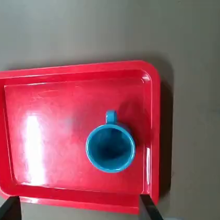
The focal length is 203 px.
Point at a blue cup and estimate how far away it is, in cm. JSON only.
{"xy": [109, 147], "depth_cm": 37.2}
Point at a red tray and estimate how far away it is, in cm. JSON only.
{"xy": [45, 141], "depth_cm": 41.1}
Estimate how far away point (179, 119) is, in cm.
34.1
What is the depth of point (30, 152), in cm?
42.5
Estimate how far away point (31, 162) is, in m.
0.429
